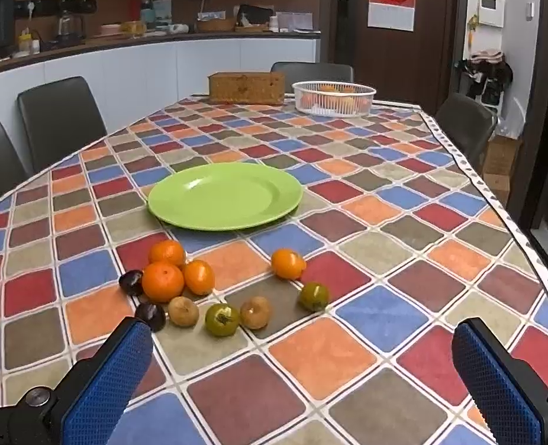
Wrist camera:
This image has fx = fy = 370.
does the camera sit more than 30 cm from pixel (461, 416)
no
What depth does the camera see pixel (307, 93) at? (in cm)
99.8 cm
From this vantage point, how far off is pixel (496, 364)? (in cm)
7.7 cm
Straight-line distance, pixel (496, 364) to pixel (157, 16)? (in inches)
110.3 in
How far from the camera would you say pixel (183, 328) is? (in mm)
308 mm
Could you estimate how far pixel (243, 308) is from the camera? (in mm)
306 mm
